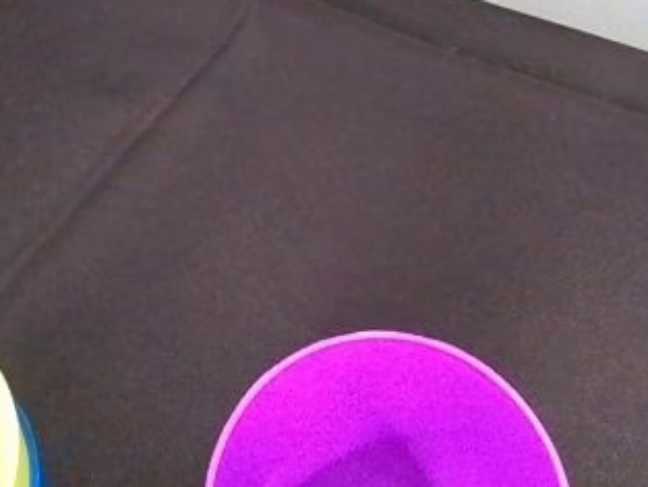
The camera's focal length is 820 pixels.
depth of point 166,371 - 9.5 inches
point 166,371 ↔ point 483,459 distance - 4.4 inches
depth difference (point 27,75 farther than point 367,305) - 2.7 inches
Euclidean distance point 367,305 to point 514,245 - 2.2 inches
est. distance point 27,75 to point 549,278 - 8.4 inches
